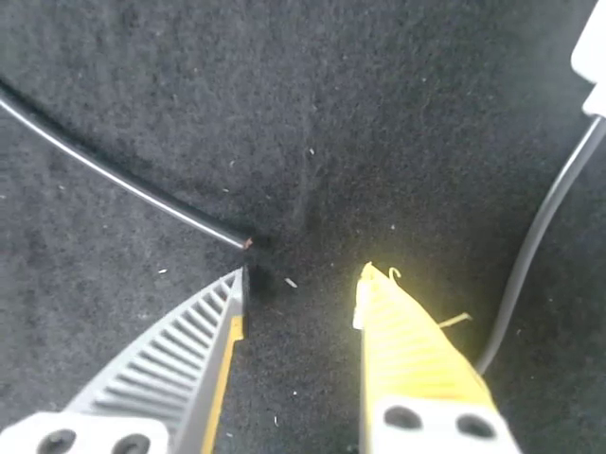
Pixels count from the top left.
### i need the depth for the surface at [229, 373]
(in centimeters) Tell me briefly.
About 13.0 cm.

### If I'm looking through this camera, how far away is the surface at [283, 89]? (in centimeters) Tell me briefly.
Roughly 11.1 cm.

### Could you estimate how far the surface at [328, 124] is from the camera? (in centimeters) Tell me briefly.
Looks like 11.4 cm.

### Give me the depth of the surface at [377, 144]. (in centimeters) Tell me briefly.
Its depth is about 11.6 cm.

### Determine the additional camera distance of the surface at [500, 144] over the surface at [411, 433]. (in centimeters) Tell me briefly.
5.1 cm.

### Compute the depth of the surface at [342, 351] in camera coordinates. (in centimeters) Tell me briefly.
Estimated at 13.0 cm.

